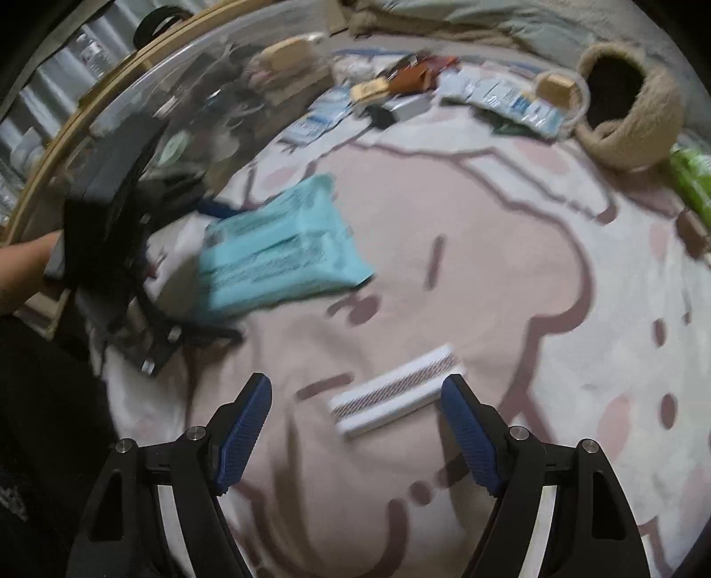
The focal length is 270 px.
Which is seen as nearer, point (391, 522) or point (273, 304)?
point (391, 522)

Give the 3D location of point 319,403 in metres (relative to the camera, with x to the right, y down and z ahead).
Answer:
(-0.021, 0.054, 0.146)

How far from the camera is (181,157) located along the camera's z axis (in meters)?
0.245

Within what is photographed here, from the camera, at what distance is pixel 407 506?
0.361 feet

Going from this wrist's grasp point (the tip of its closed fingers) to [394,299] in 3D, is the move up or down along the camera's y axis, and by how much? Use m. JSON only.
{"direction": "up", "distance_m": 0.041}

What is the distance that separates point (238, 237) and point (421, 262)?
13.2 cm

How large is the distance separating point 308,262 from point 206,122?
0.265m

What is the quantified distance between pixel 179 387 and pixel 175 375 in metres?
0.012

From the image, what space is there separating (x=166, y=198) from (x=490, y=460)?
9.96 inches

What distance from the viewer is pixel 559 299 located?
0.134 m

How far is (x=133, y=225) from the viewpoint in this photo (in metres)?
0.142

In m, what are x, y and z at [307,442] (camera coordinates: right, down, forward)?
(-0.028, 0.076, 0.138)

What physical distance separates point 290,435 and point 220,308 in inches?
3.84

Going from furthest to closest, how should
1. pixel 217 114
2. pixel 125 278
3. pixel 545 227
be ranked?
1. pixel 217 114
2. pixel 545 227
3. pixel 125 278

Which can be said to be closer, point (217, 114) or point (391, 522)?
point (391, 522)

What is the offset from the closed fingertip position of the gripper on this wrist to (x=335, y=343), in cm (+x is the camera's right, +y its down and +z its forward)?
(-1.4, -1.5, 3.1)

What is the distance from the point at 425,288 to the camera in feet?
0.529

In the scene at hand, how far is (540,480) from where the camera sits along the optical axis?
5.0 centimetres

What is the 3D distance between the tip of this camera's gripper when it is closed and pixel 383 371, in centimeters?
2.1

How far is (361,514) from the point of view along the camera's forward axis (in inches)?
4.43

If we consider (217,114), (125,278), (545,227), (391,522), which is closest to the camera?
(391,522)

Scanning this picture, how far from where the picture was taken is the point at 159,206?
0.161 m

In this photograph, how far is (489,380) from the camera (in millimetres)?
128

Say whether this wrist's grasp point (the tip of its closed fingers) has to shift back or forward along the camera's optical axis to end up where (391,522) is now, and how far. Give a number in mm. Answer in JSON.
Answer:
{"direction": "back", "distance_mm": 22}

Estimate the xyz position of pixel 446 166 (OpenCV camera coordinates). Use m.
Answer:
(0.077, -0.120, 0.206)

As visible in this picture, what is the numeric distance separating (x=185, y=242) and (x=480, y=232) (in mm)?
298

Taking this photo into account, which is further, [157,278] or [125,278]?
[157,278]
